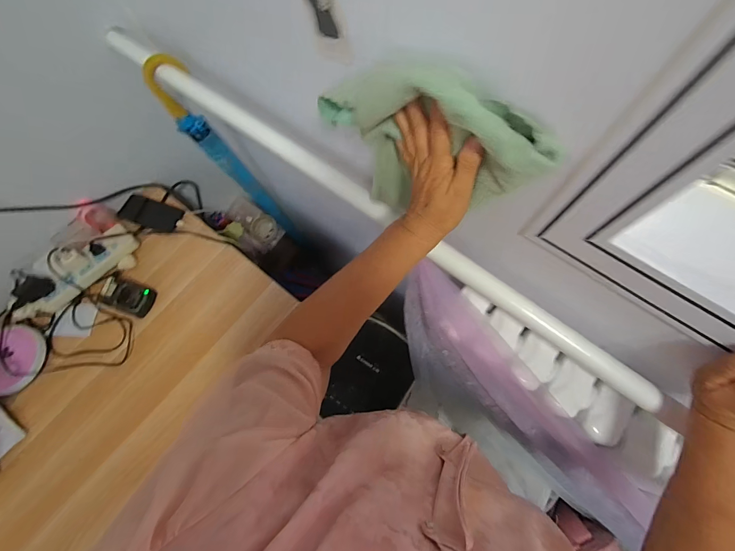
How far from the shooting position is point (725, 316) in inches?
12.00

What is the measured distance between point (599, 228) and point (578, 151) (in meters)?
0.08

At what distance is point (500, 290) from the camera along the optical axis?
0.49m

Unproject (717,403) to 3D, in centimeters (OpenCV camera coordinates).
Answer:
(34.5, 12.6, 33.5)

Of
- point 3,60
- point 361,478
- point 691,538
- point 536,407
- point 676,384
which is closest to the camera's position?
point 361,478

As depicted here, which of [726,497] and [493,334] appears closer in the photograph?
[726,497]

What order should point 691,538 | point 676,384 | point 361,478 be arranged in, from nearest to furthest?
1. point 361,478
2. point 691,538
3. point 676,384

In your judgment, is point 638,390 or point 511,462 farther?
point 511,462

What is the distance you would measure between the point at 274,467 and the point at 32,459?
0.76 meters

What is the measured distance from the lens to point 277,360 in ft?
1.12

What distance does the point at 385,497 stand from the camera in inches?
10.35

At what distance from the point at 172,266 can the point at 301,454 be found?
0.68 metres

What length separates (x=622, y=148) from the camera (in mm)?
246

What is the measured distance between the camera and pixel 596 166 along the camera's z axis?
271 millimetres

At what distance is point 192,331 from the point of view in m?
0.76

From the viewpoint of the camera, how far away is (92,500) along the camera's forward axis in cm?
66.1

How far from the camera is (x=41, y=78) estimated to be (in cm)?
66.4

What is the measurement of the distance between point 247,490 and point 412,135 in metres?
0.34

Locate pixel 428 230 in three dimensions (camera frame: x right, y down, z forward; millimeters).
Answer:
(66, -49, 363)

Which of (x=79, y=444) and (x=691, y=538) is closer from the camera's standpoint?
(x=691, y=538)

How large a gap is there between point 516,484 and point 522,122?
1107 mm

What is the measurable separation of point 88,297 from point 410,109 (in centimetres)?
84.1

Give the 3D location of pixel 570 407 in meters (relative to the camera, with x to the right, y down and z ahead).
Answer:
(0.290, 0.187, 0.484)
